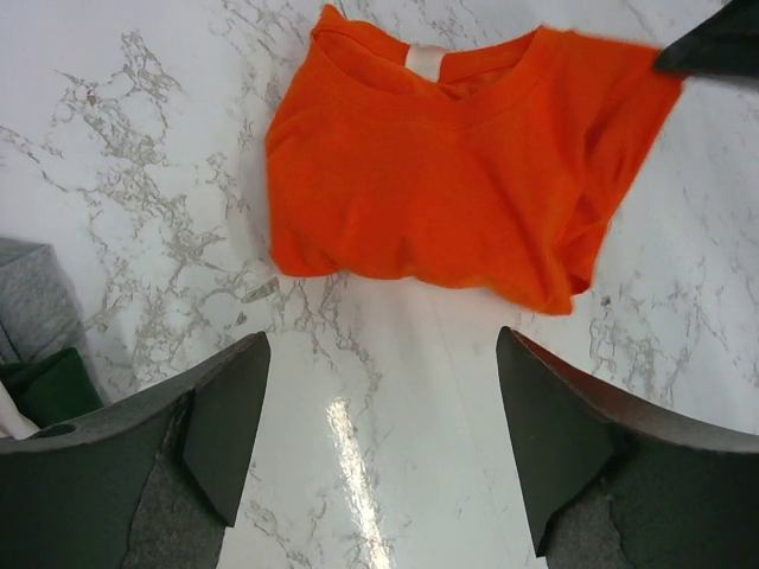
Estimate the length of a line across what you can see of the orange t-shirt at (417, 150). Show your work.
Real span ≈ 23.9 cm
Edges: (270, 129), (631, 182)
Span in pixels = √((631 − 270)² + (182 − 129)²) = 365 px
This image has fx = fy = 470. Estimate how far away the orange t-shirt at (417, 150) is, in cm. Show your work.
Depth = focal length × real span ÷ span in pixels = 470 × 23.9 ÷ 365 = 30.8 cm
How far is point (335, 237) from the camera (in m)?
0.270
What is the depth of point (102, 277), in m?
0.258
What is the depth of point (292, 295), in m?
0.296
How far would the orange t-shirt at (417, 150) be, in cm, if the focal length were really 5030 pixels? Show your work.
Depth = focal length × real span ÷ span in pixels = 5030 × 23.9 ÷ 365 = 329.4 cm
